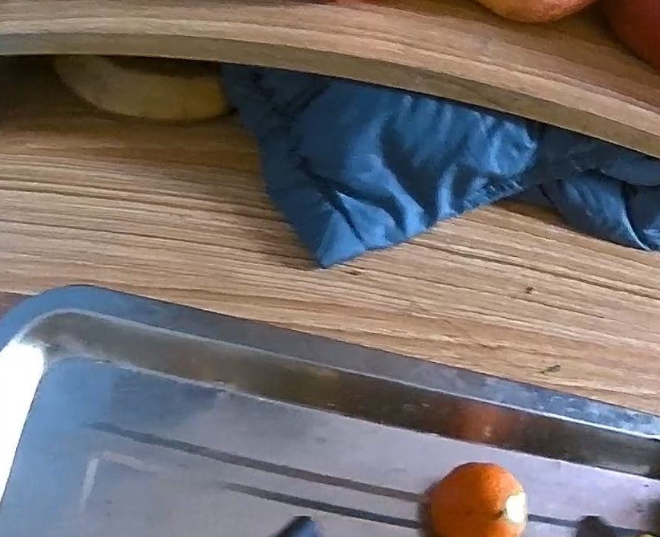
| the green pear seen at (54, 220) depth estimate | not found |
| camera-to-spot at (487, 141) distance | 0.22 m |
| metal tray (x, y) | (64, 342) |
